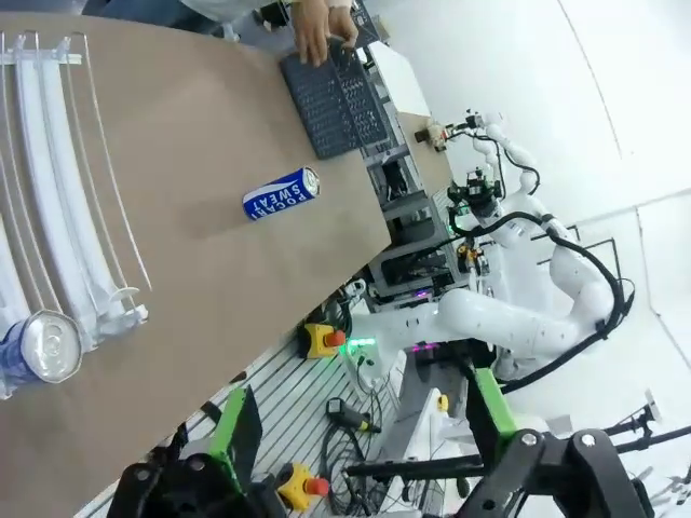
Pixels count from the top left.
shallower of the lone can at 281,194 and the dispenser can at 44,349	the dispenser can
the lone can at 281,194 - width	4.8 centimetres
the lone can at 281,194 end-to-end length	14.1 centimetres
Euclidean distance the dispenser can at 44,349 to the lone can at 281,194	45.7 centimetres
